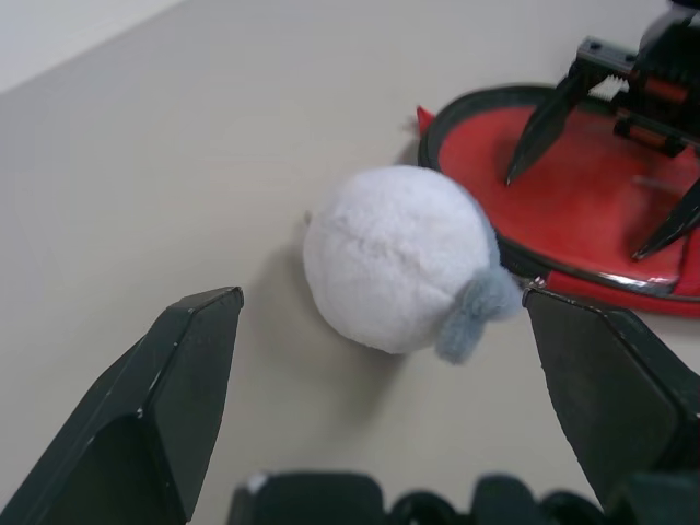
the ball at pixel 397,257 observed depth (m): 0.141
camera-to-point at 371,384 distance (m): 0.185
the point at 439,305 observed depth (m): 0.145
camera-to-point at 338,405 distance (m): 0.180
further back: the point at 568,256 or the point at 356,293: point at 568,256
